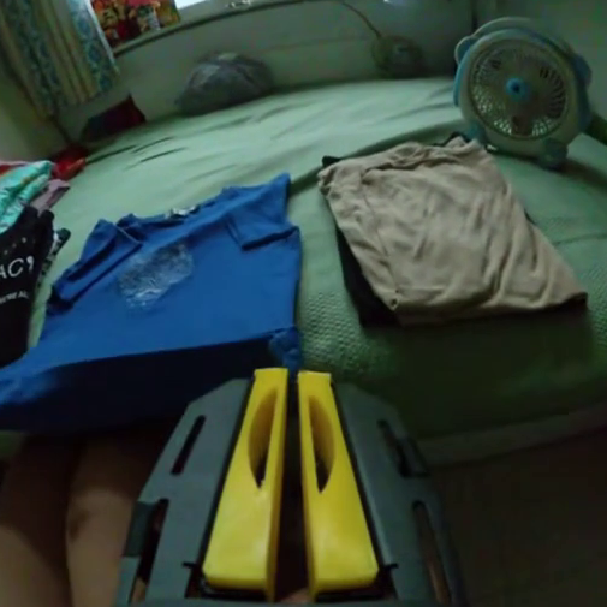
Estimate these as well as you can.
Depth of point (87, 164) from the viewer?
145.1cm
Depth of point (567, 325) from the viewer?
36.7cm
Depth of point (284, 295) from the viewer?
46.0cm
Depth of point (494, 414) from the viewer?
36.7cm
